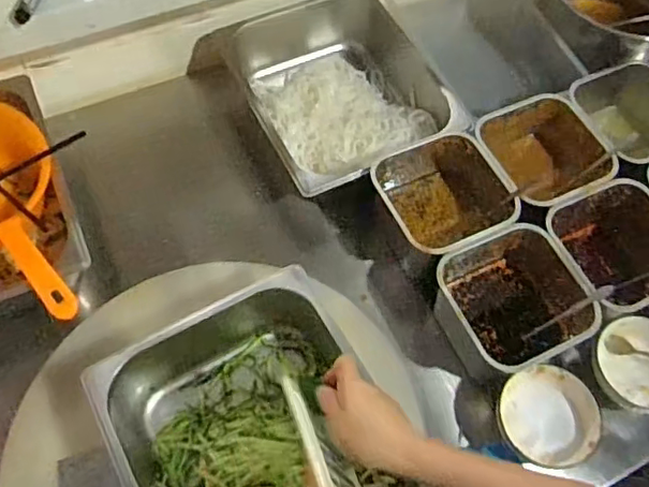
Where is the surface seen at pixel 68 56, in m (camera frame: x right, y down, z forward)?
(-0.357, -0.262, 0.885)

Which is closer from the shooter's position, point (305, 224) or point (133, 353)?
point (133, 353)

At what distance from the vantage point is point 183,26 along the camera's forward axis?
0.905 metres

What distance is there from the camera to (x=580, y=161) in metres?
0.856

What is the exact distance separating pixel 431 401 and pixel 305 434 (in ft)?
0.851

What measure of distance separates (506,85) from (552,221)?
0.355 meters

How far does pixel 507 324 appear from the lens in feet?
2.547

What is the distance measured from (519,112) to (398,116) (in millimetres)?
179

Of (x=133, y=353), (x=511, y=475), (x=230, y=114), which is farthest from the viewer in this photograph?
(x=230, y=114)

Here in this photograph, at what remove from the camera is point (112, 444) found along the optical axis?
636 mm

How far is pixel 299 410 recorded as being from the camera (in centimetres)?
57.3

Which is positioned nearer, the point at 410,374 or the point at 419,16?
the point at 410,374

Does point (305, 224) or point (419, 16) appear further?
point (419, 16)

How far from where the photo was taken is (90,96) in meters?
0.873

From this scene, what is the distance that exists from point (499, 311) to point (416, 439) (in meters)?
0.297

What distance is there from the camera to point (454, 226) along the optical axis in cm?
84.6

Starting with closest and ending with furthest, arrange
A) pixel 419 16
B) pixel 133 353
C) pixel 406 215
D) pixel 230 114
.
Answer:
pixel 133 353 < pixel 406 215 < pixel 230 114 < pixel 419 16

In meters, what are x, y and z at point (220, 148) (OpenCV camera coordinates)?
(-0.157, -0.144, 0.949)

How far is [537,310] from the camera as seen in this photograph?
78.4cm

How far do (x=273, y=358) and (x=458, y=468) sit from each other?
31.9cm

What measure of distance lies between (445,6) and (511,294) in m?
0.571

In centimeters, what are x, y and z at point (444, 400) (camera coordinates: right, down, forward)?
(14.8, 19.3, 75.7)

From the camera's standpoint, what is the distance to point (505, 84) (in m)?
1.043
